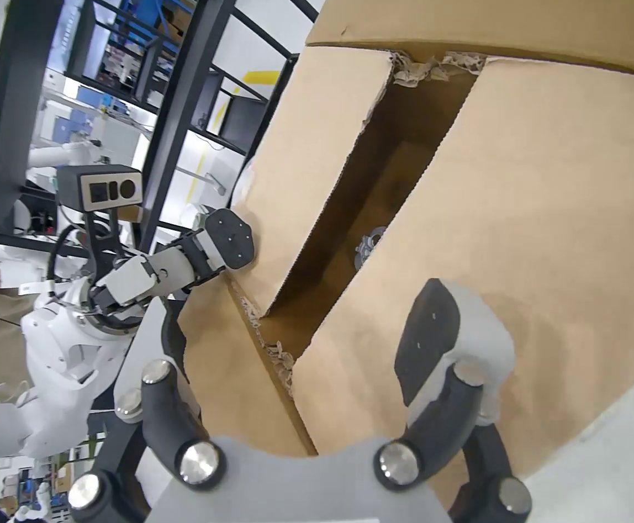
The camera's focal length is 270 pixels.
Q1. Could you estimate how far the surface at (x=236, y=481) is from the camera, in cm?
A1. 6.0

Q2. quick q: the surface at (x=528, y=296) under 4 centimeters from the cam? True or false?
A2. False.

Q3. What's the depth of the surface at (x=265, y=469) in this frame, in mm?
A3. 61

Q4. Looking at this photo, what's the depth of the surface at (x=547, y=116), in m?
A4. 0.107

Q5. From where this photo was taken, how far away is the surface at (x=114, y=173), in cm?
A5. 23.3

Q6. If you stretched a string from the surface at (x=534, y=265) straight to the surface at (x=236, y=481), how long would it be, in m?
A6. 0.123

